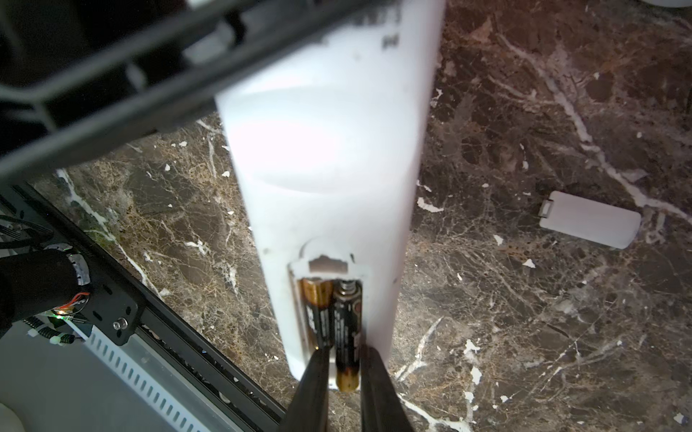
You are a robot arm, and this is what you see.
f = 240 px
<question>I want to know how far the spot at pixel [270, 327] is from the camera. Give it in metres. Digits only.</question>
<answer>0.248</answer>
<question>I want to know how far the spot at pixel [360, 314] is from the camera. Give it in metres. Digits only.</question>
<answer>0.084</answer>
<question>I want to know how far the spot at pixel [431, 290] is from the camera. Give it in metres. Digits only.</question>
<answer>0.206</answer>
<question>I want to know how far the spot at pixel [551, 247] is from the camera. Give it in metres. Digits only.</question>
<answer>0.181</answer>
